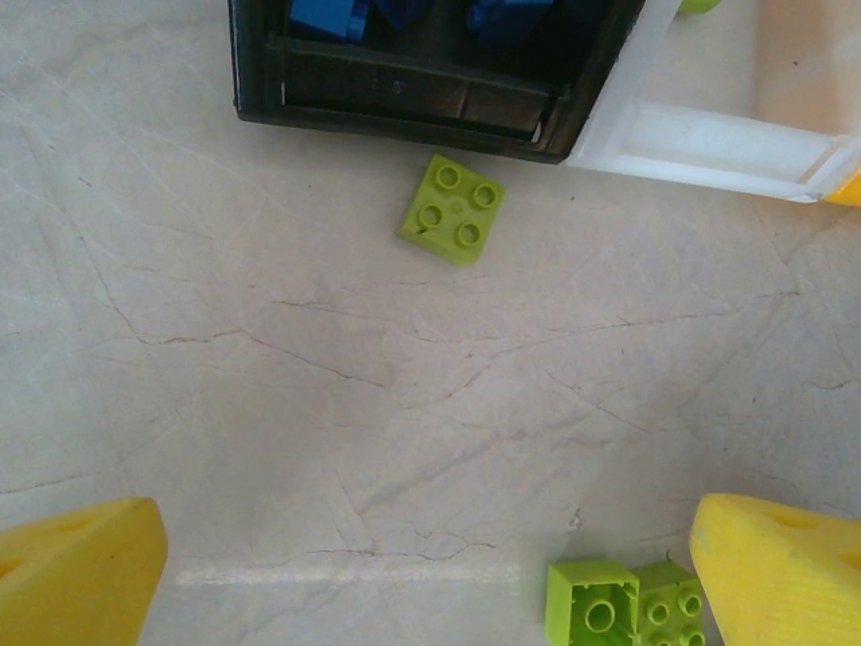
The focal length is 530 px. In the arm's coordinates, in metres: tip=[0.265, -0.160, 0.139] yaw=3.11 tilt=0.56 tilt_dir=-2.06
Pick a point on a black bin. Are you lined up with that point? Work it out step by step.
Black bin: at (404, 94)
Going straight down, the gripper lands at: (345, 426)
Gap right in the picture: about 0.015 m
Gap up in the picture: about 0.116 m
Picture right, in the arm's axes = (cos(yaw), sin(yaw)) = (cos(3.11), sin(3.11)) = (-1.000, 0.032)
Picture up, in the arm's axes = (-sin(yaw), cos(yaw)) = (-0.032, -1.000)
Move = gap right * picture right + gap up * picture up = 0.015 * (-1.000, 0.032) + 0.116 * (-0.032, -1.000) = (-0.019, -0.116) m
Target = tip + move = (0.265, -0.160) + (-0.019, -0.116) = (0.246, -0.276) m
Distance to move = sqrt((-0.019)^2 + (-0.116)^2) = 0.118 m
Lined up (within 0.02 m)? 0.118 >= 0.02, so no
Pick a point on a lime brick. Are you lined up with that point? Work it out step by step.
Lime brick: at (452, 209)
Going straight down, the gripper lands at: (345, 426)
Gap right in the picture: about 0.038 m
Gap up in the picture: about 0.082 m
Picture right, in the arm's axes = (cos(yaw), sin(yaw)) = (cos(3.11), sin(3.11)) = (-1.000, 0.032)
Picture up, in the arm's axes = (-sin(yaw), cos(yaw)) = (-0.032, -1.000)
Move = gap right * picture right + gap up * picture up = 0.038 * (-1.000, 0.032) + 0.082 * (-0.032, -1.000) = (-0.041, -0.081) m
Target = tip + move = (0.265, -0.160) + (-0.041, -0.081) = (0.224, -0.241) m
Distance to move = sqrt((-0.041)^2 + (-0.081)^2) = 0.091 m
Lined up (within 0.02 m)? 0.091 >= 0.02, so no
